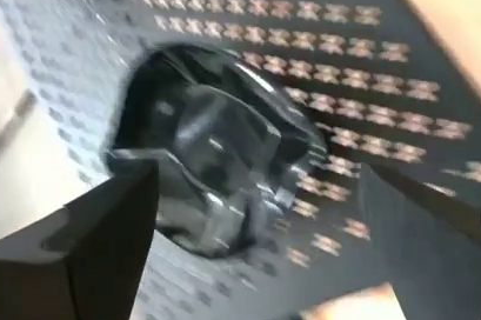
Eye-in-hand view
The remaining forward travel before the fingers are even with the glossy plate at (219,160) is 5 cm.
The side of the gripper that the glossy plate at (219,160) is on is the left.
